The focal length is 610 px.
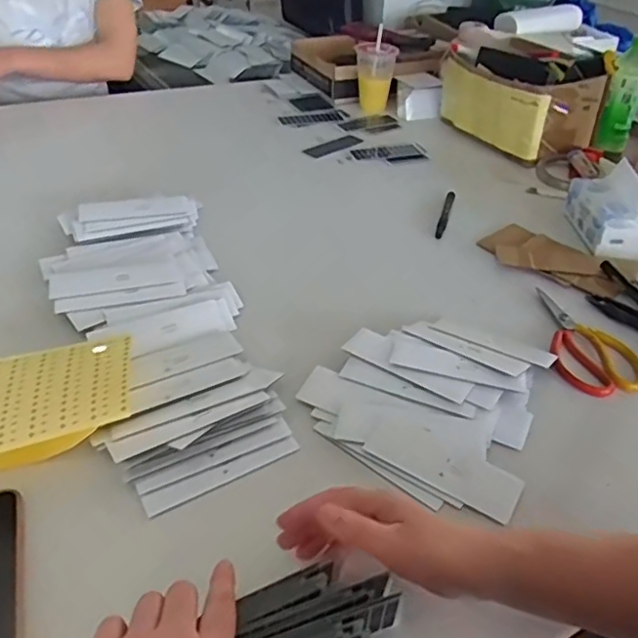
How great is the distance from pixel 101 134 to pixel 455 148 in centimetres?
64.6

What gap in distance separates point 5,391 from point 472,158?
0.823 meters

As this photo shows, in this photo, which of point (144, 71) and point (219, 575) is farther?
point (144, 71)

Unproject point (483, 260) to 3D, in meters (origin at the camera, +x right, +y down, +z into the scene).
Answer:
(0.223, -0.079, 0.813)

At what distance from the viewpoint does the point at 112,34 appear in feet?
4.070

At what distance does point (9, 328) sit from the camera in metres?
0.698

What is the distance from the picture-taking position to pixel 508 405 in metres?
0.589

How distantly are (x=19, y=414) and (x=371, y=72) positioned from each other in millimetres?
903

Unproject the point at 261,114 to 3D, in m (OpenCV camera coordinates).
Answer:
(-0.110, -0.393, 1.169)

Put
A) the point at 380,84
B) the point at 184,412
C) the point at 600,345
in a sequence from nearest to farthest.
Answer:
the point at 184,412 → the point at 600,345 → the point at 380,84

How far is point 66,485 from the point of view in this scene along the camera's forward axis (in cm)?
52.2

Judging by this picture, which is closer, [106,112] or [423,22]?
[106,112]

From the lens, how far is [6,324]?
2.325 ft

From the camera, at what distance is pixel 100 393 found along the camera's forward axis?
55.7 centimetres

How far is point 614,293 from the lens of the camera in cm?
75.1

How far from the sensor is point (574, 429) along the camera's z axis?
22.42 inches

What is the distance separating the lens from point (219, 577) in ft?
1.395

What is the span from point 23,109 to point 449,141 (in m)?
0.740

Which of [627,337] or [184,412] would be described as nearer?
[184,412]

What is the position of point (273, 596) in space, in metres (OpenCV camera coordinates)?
(-0.029, 0.183, 0.422)

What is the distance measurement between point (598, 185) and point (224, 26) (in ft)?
3.950

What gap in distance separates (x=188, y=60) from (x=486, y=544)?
1.480 meters

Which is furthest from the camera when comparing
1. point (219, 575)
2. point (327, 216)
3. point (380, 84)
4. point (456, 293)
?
point (380, 84)
